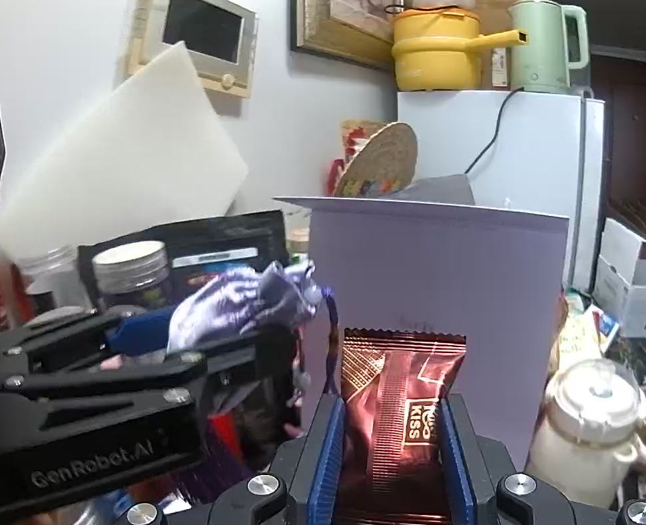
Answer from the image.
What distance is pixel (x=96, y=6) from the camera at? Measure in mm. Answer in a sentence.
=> Pixel (x=96, y=6) lies at roughly 385 millimetres from the camera.
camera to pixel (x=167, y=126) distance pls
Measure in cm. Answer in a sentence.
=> Pixel (x=167, y=126) is at a depth of 50.2 centimetres.
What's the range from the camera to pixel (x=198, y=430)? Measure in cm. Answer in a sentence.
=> Looking through the camera, pixel (x=198, y=430) is about 10.2 centimetres away.
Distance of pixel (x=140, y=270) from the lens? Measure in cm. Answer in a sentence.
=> In camera coordinates, pixel (x=140, y=270) has a depth of 27.9 centimetres.
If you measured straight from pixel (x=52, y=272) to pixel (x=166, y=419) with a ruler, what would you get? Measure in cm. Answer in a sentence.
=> The segment joining pixel (x=52, y=272) and pixel (x=166, y=419) has a length of 29.7 centimetres.
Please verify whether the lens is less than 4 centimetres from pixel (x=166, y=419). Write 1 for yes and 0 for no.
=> 0
